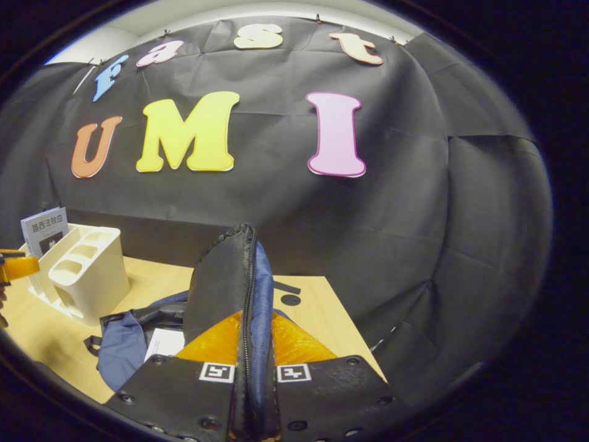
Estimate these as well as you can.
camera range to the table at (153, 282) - 0.462 m.
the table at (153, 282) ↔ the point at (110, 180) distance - 0.479 m.
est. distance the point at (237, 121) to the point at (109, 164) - 0.523 m.
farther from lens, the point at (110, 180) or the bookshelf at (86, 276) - The point at (110, 180).
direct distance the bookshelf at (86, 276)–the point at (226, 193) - 0.446 m.
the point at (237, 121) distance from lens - 0.518 m.
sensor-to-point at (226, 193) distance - 0.554 m.
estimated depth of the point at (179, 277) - 0.531 m.
